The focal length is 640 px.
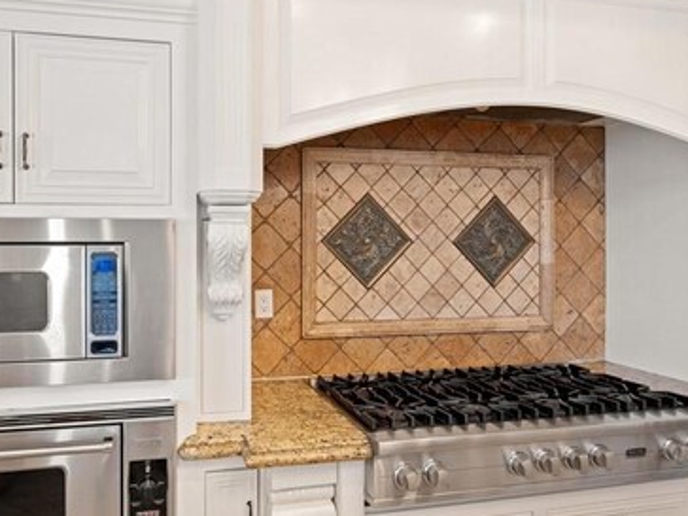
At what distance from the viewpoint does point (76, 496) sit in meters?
1.71

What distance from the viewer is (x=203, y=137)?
1.75 meters

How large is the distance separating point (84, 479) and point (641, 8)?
2337 mm

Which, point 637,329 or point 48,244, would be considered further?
point 637,329

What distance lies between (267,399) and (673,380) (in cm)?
167

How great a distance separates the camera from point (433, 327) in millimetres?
2767

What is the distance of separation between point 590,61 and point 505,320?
3.73ft

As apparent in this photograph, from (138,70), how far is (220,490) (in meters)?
1.23

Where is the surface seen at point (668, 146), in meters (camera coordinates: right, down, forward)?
(1.32, -0.46, 2.81)

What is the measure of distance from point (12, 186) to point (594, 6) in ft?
6.33

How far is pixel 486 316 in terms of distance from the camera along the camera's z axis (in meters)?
2.86

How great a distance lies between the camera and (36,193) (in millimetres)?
1667

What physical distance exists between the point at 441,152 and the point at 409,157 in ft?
0.50

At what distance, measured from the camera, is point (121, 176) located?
69.1 inches

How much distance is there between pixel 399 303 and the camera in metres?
2.71

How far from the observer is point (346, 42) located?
1.93 meters

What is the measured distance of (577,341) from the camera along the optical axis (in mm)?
3038

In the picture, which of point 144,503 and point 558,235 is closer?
point 144,503

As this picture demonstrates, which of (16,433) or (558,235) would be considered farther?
(558,235)

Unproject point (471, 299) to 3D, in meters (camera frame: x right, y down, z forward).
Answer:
(0.53, 0.18, 2.84)

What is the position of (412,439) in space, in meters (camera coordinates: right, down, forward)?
(0.19, 0.52, 1.87)
